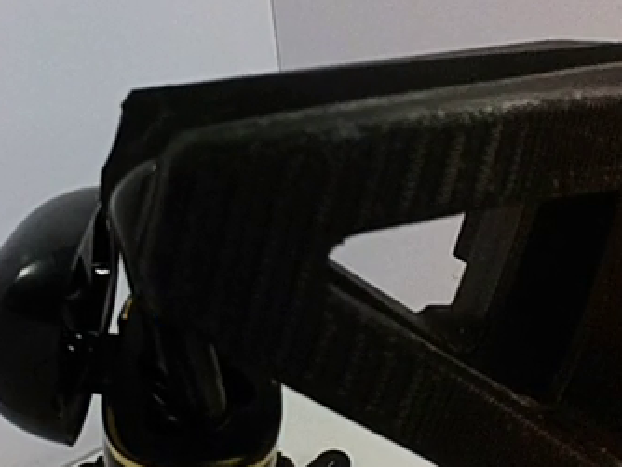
the glossy black charging case @ (185, 443) range from camera	7.3 cm.
the glossy black charging case @ (185, 443)–point (256, 112) distance	4.1 cm.
point (257, 395) depth (from camera)	7.8 cm.
range point (524, 406) to point (12, 15)	66.7 cm.
depth at point (25, 415)	7.4 cm.
distance between point (257, 395) and point (282, 34)	95.4 cm.
spatial distance point (464, 64) to point (25, 415)	7.6 cm.
